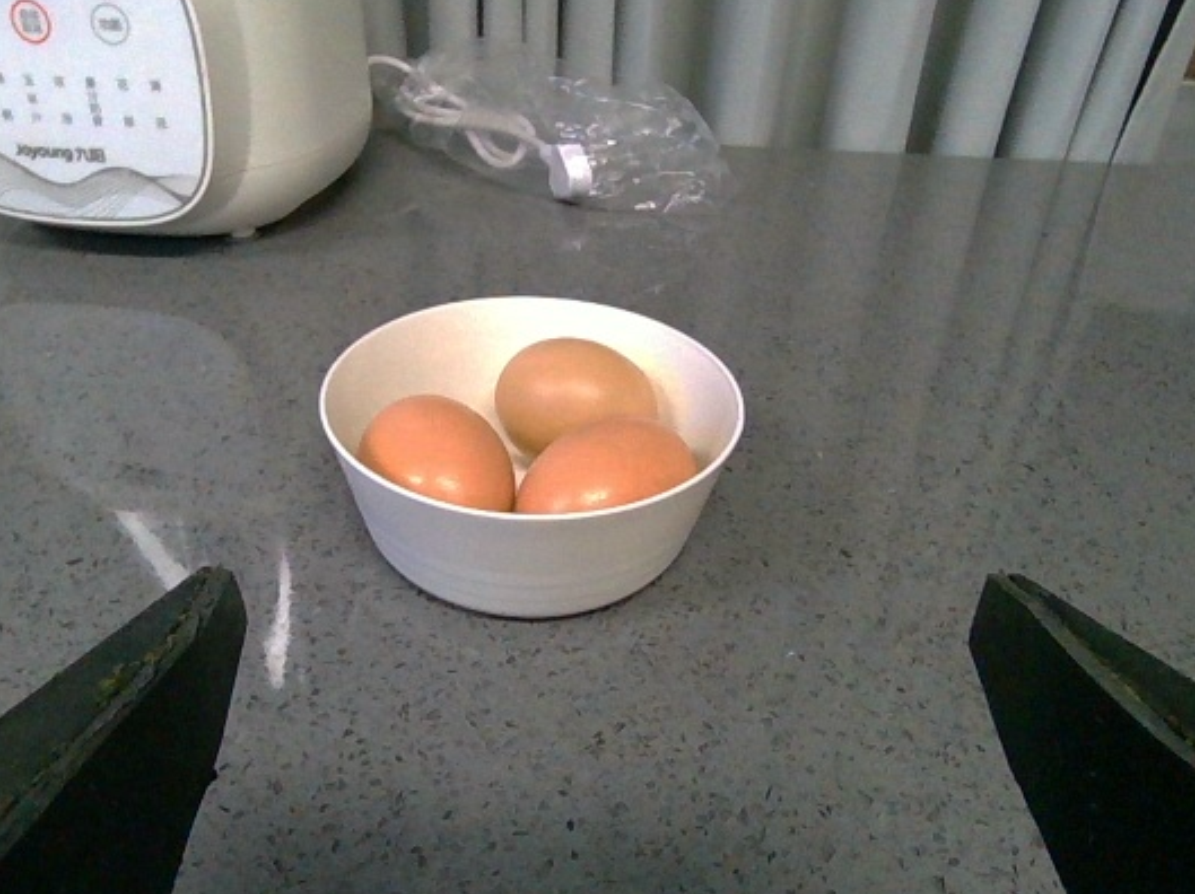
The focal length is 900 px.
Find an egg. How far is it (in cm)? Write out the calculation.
Pixel: (423, 441)
Opposite edges: (371, 420), (513, 477)
Size in pixels = √((513 − 371)² + (477 − 420)²) = 153 px
Actual size ≈ 4.4 cm
Depth = focal length × actual size / size in pixels = 900 × 4.4 / 153 = 25.9 cm
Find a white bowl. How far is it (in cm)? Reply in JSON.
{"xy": [495, 563], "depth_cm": 21.8}
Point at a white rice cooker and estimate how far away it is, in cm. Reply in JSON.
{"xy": [123, 16], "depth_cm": 37.7}
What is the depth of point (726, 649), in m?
0.23
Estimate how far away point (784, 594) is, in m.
0.25
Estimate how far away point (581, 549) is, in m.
0.21
